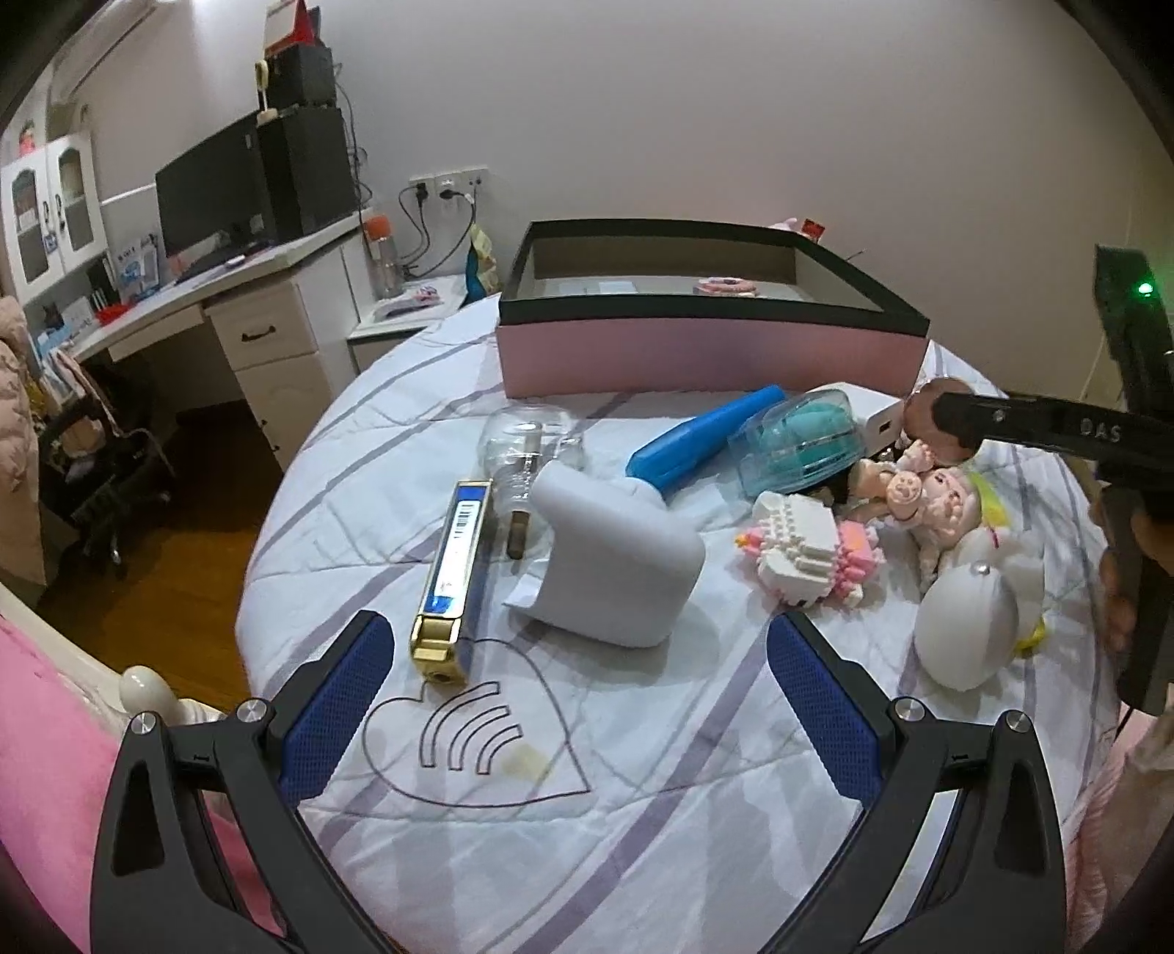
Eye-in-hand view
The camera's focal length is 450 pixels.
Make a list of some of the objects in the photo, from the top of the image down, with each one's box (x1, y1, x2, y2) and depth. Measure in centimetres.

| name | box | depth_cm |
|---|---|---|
| black speaker | [255, 106, 358, 244] | 78.5 |
| pink and black box | [497, 219, 930, 398] | 22.3 |
| clear teal plastic container | [729, 390, 866, 500] | 16.9 |
| clear glass bulb | [478, 404, 585, 559] | 21.9 |
| baby doll figurine | [845, 440, 982, 593] | 13.9 |
| white curved plastic object | [506, 461, 705, 648] | 12.5 |
| white and pink block toy | [736, 492, 884, 607] | 14.1 |

